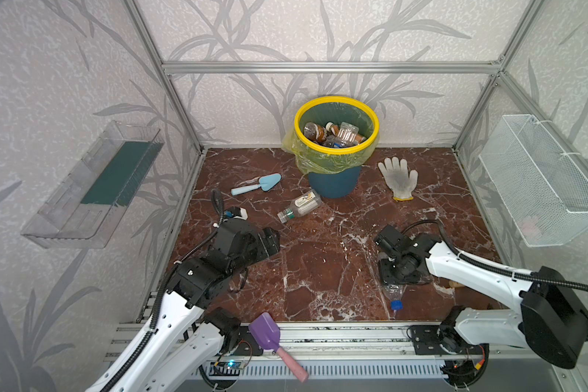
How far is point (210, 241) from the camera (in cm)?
53.8
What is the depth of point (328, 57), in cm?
97.3
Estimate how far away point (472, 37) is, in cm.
91.7
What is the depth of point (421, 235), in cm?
63.4
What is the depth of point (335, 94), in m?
1.08
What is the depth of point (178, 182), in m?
1.12
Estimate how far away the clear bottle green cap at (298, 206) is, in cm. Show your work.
Edges: (280, 222), (316, 191)
True span ≈ 17.1 cm
Span in the image = √((316 − 280)² + (222 − 191)²) = 48 px
Focal length ≈ 270 px
Distance = focal length × true span / span in the image = 270 × 17.1 / 48 = 96.2 cm
